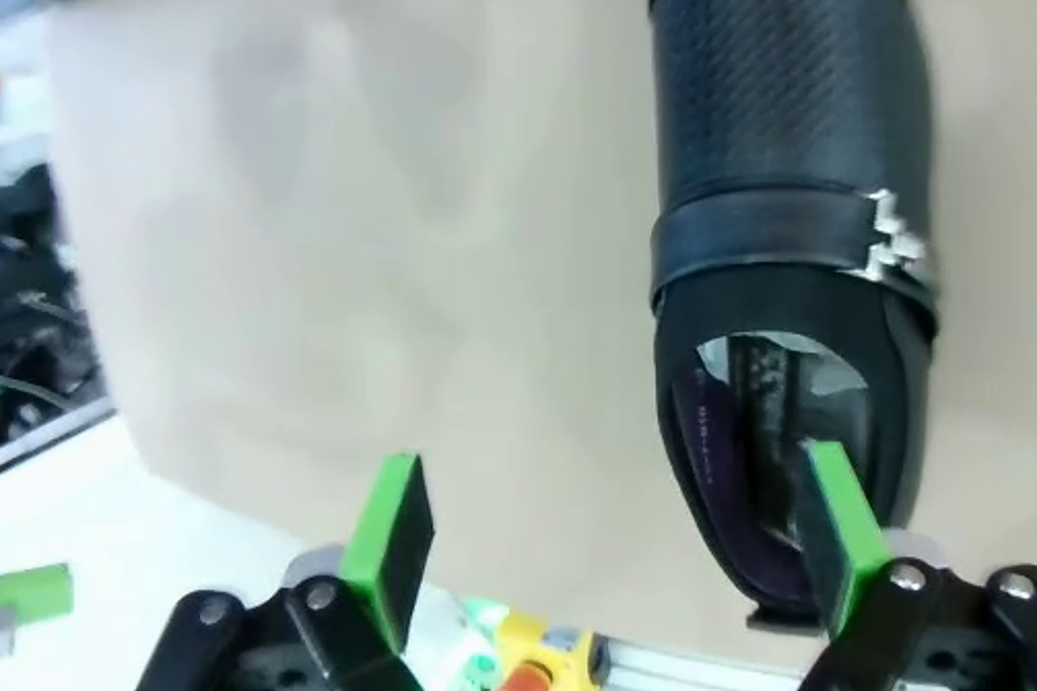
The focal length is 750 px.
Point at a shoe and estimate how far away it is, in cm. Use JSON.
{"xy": [792, 234], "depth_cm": 18.5}
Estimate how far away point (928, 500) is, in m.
0.276
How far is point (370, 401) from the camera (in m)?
0.391
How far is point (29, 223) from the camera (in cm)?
207.2
